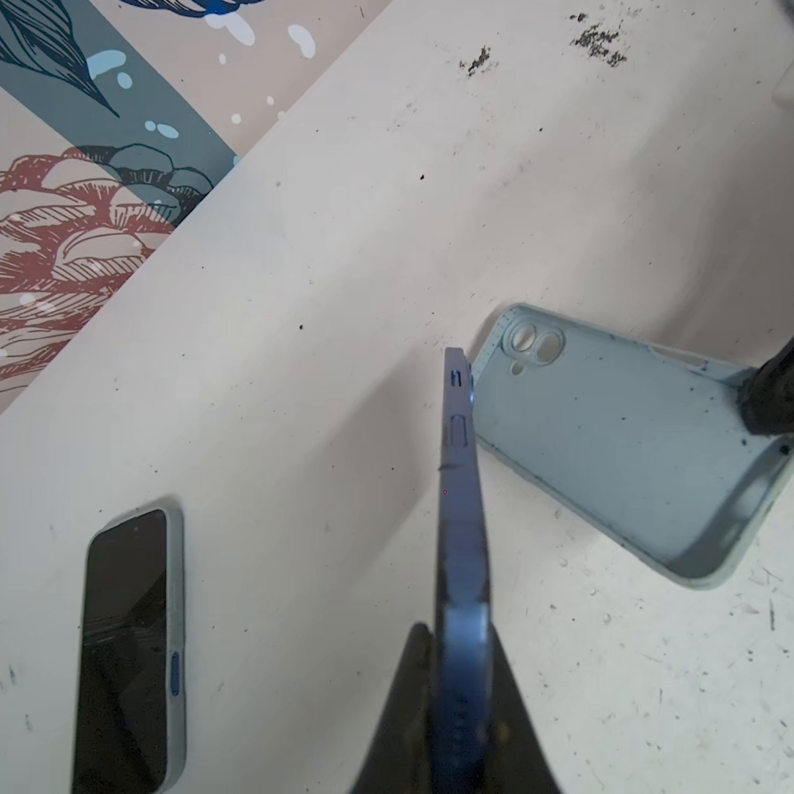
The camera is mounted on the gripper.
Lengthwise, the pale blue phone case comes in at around 6.0 inches.
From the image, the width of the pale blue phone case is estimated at 3.0 inches.
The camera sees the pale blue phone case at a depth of 7.5 inches.
